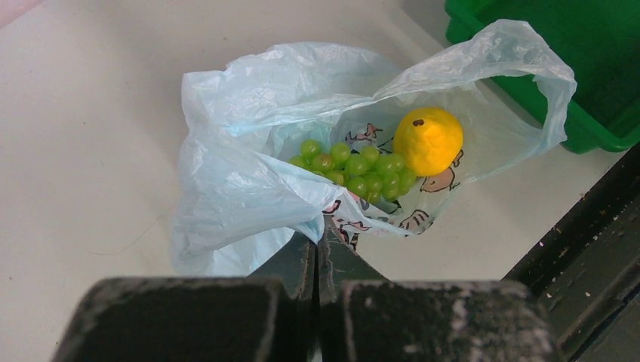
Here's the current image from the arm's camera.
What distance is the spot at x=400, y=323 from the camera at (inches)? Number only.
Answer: 1.2
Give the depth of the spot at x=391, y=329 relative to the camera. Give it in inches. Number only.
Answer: 1.2
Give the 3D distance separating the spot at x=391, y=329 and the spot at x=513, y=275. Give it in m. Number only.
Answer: 0.386
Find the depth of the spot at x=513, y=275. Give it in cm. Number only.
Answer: 34.9
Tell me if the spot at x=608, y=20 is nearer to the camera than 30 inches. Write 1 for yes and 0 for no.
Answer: 1
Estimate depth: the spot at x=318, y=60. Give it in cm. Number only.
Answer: 26.0
